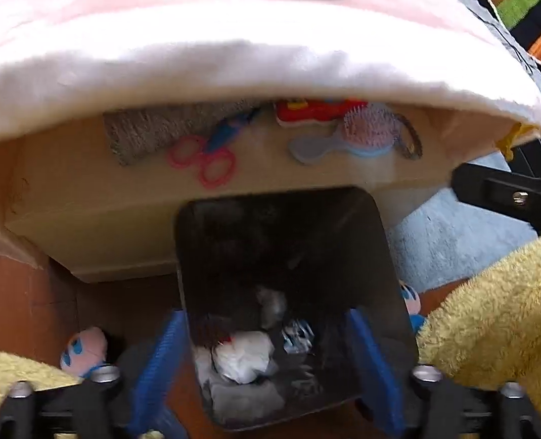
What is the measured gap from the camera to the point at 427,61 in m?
0.16

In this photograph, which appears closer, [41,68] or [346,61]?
[41,68]

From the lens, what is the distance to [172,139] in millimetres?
257

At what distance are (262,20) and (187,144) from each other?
0.535 ft

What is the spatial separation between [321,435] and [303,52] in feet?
1.58

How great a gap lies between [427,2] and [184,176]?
29.2cm

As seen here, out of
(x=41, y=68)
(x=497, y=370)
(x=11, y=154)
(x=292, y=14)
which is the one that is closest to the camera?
(x=41, y=68)

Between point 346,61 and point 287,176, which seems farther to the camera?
point 287,176

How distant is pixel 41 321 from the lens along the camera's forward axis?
379 millimetres

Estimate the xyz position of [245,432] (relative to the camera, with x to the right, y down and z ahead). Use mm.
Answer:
(-36, 305, 371)

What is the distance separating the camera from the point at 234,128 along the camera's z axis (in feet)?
0.95

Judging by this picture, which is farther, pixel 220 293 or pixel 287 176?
pixel 220 293

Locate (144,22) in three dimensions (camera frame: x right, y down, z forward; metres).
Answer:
(-0.060, -0.095, 0.119)

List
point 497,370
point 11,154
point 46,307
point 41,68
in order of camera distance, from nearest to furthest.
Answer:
point 41,68 → point 497,370 → point 11,154 → point 46,307

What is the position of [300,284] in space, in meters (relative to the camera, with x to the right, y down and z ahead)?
(0.043, 0.094, 0.448)

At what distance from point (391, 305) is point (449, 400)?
218 millimetres

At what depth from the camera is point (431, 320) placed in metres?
0.32

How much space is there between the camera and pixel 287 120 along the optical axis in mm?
300

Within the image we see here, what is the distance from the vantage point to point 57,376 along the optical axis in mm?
189

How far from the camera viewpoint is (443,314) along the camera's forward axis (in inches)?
11.80

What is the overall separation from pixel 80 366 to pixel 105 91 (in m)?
0.34

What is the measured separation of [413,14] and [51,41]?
0.802 ft

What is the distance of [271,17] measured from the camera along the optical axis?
0.446 ft
